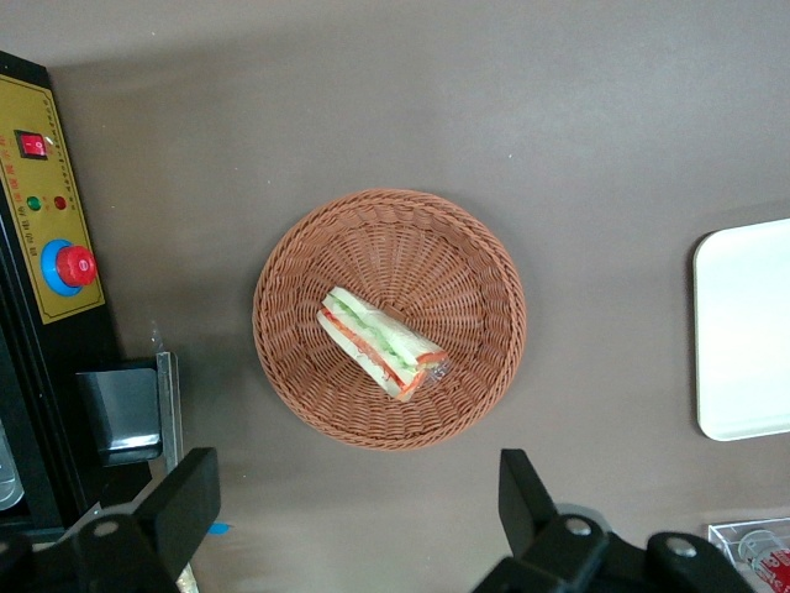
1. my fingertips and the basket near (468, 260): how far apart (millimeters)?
Approximately 396 millimetres
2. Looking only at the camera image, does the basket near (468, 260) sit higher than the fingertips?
Yes
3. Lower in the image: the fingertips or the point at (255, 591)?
The point at (255, 591)
